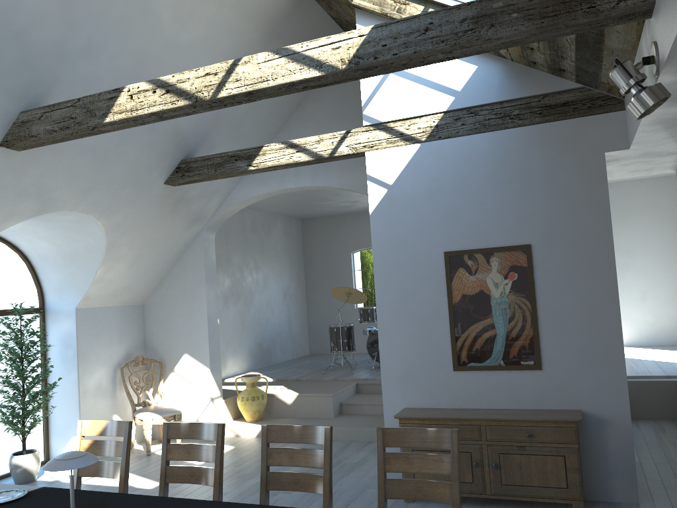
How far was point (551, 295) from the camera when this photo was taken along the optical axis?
191 inches

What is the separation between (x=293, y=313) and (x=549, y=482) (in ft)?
26.6

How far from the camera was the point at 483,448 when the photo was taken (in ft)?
15.4

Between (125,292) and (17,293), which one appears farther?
(125,292)

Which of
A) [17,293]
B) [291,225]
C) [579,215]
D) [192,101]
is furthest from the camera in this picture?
[291,225]

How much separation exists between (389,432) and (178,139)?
4.01 meters

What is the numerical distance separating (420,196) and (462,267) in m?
0.75

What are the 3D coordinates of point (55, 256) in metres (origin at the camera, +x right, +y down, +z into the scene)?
(-3.28, 0.03, 6.80)

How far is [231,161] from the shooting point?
6092 mm

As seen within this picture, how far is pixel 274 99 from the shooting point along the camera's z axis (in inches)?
266

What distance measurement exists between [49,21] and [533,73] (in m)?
3.79

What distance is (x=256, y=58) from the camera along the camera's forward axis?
3.72 m

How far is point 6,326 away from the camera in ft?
20.3

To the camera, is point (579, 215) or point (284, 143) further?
point (284, 143)

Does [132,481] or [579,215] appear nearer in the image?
[579,215]

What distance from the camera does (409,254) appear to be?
5320 mm

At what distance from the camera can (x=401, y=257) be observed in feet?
17.5

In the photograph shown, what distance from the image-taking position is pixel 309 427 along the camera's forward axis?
11.6 ft

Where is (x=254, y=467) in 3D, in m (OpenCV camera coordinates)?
(-0.89, 2.26, 6.20)

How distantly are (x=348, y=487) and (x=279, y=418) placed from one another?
265 centimetres

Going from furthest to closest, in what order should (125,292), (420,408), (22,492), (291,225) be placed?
1. (291,225)
2. (125,292)
3. (420,408)
4. (22,492)

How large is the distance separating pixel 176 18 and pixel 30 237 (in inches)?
127

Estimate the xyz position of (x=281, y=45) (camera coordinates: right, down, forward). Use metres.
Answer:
(-0.59, -2.18, 6.16)
